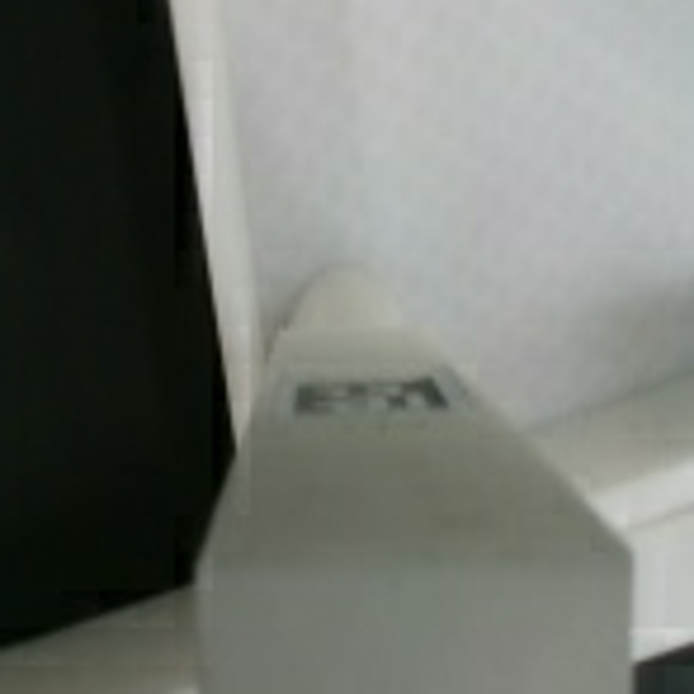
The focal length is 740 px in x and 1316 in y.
Operator: How far is the spot at <186, 200> from where the picture was taken?
Robot: approx. 18 centimetres
Operator: How far is the spot at <521, 233> away from the spot at <125, 516>?
Robot: approx. 11 centimetres
Operator: How far from the camera would you say the spot at <668, 323> is?
Robot: approx. 20 centimetres
